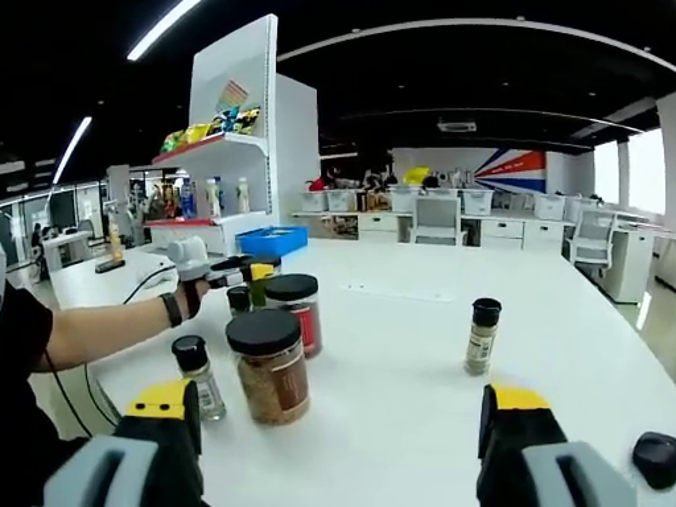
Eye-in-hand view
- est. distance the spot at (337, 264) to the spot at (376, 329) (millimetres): 472
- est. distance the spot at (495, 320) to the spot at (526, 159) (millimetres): 7627
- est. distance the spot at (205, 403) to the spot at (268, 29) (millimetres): 1690
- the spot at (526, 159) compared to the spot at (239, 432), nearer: spot at (239, 432)
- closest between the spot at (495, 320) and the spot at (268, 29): spot at (495, 320)
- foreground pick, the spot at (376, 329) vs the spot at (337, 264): spot at (376, 329)
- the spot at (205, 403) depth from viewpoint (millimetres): 274
